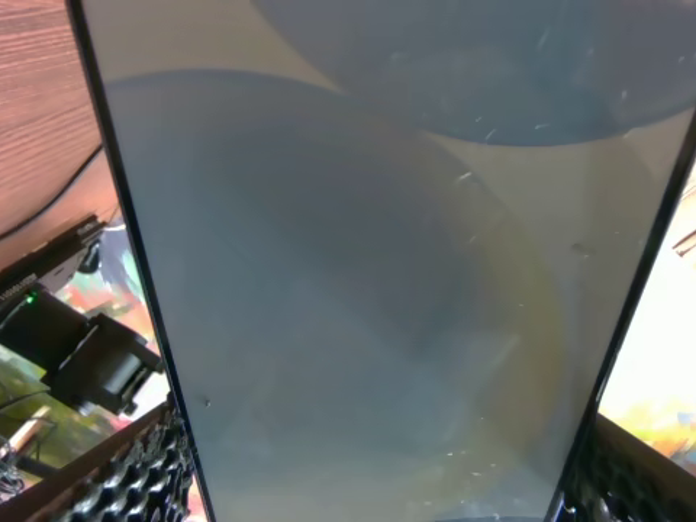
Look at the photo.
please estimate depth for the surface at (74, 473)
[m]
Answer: 0.068 meters
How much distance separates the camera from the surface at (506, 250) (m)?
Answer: 0.067 meters
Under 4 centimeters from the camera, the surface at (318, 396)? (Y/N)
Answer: N
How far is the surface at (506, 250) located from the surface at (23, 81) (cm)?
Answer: 35.6 centimeters
